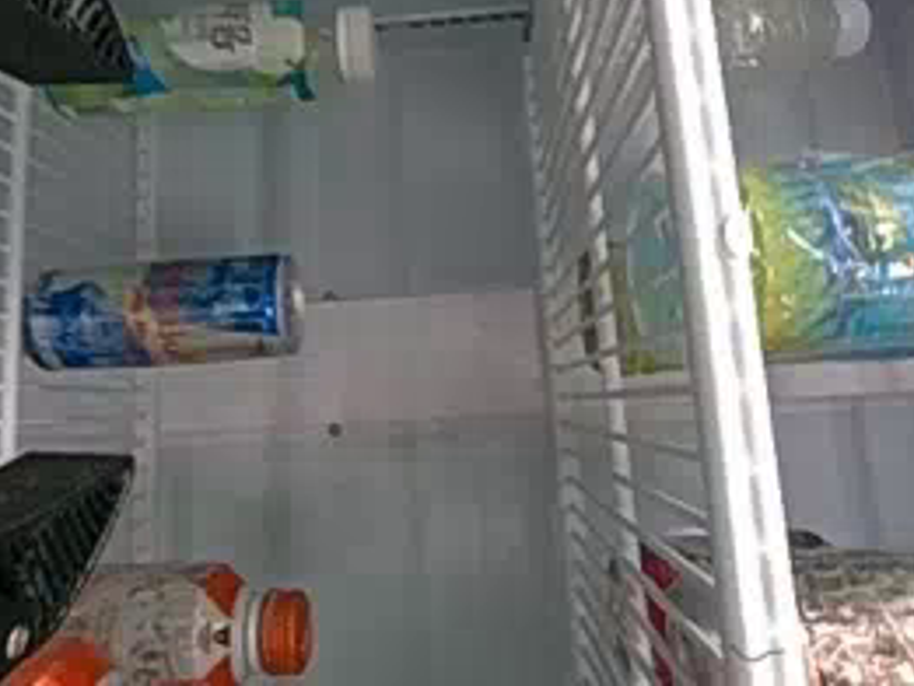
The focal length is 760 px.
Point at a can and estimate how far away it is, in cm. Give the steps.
Position in the image: (173, 309)
Endpoints: (160, 265), (167, 363)
Size in the image = sqrt((167 - 160)**2 + (363 - 265)**2) = 98 px
True size ~ 4.8 cm
Distance = focal length * true size / size in the image = 760 * 4.8 / 98 = 37.2 cm
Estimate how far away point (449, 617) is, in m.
0.493
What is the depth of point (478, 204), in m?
0.538
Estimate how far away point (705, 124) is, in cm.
17.9
